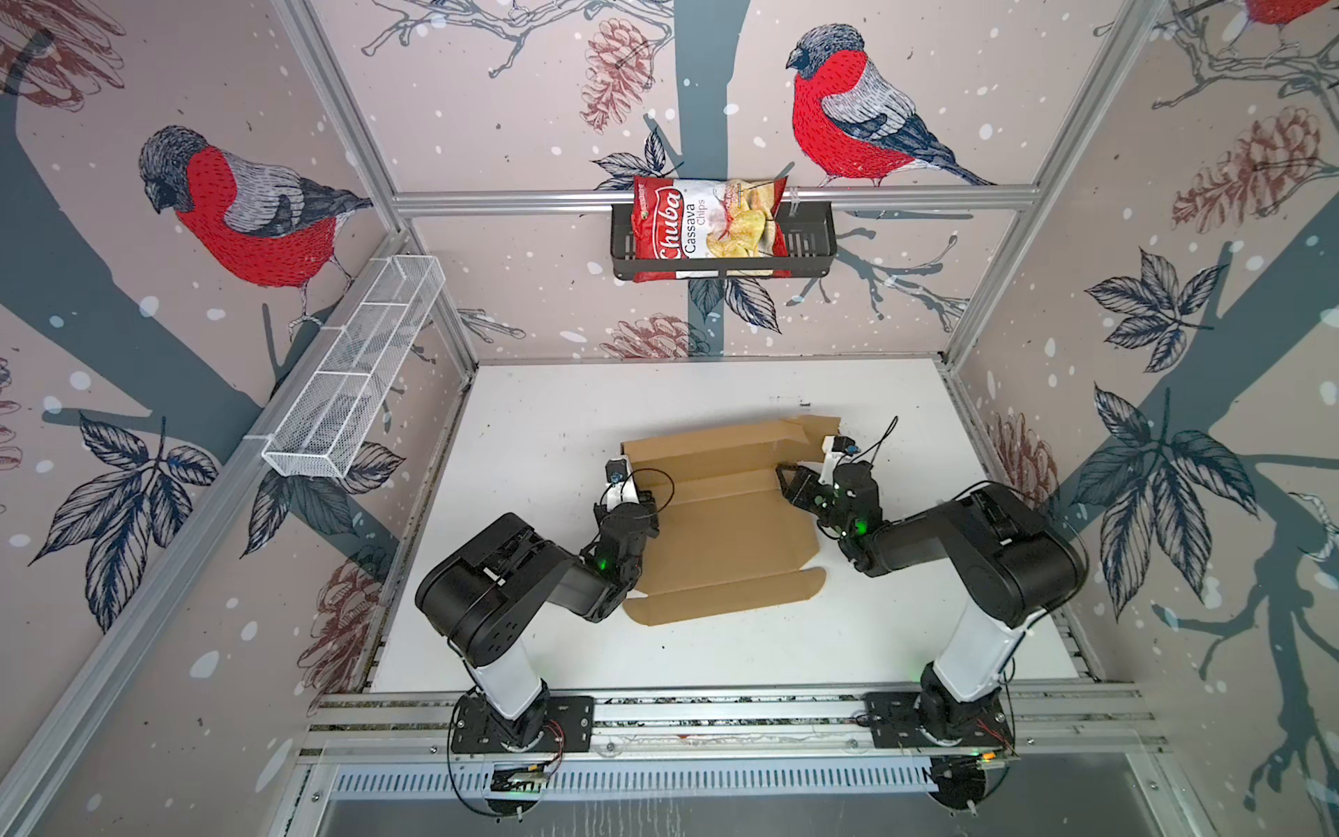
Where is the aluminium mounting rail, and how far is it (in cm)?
(719, 721), 76.1 cm
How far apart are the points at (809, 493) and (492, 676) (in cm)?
55.3
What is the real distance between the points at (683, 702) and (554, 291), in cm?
84.5
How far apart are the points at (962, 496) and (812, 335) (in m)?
0.70
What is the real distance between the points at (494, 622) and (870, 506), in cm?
54.5
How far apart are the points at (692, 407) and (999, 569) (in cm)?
72.2
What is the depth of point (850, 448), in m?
0.87
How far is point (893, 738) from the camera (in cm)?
73.2
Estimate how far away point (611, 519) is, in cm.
71.7
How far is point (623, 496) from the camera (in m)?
0.80
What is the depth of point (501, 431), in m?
1.11
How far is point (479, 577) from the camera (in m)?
0.49
